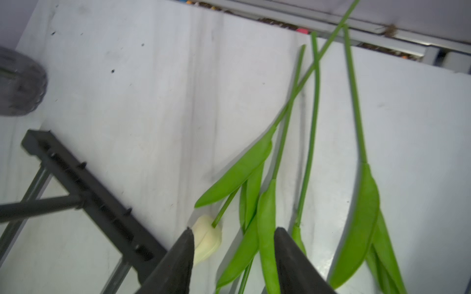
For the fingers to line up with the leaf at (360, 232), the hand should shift 4.4 inches right.
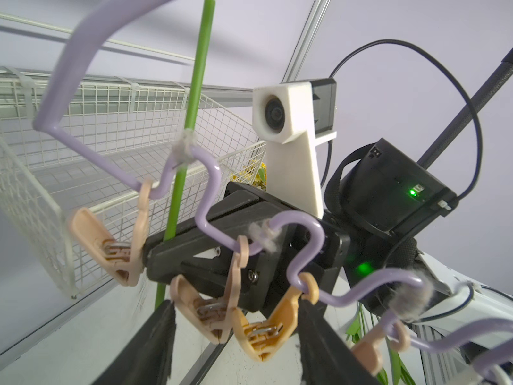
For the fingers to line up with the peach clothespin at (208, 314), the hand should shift 0.6 inches left.
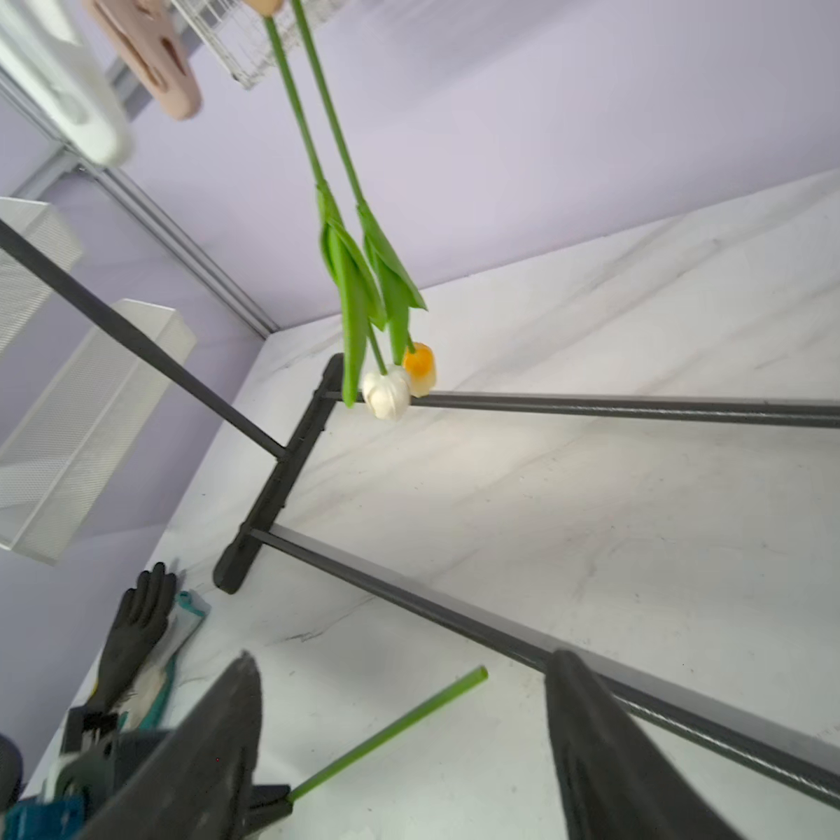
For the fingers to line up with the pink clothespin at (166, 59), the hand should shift 3.4 inches left.
